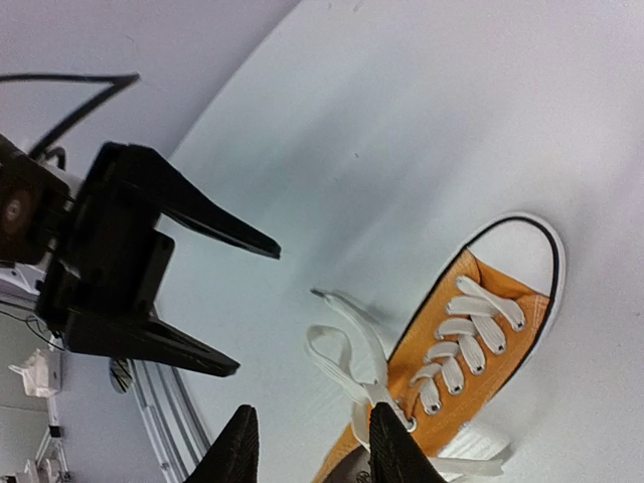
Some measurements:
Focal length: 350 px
1. What depth does the camera see the point at (x=490, y=309) at, in meters? Tell me briefly.
Close to 0.178 metres.
2. Measure the straight-line distance from the point at (x=113, y=58) to the point at (x=490, y=309). In meters, please. Tell me briefly.
Around 0.582 metres, point to point.
3. What is the depth value of the point at (x=405, y=238), in meters? Tell me briefly.
Roughly 0.276 metres.
4. Find the depth of the point at (x=169, y=70). In meters, please. Tell me briefly.
0.489 metres or so.
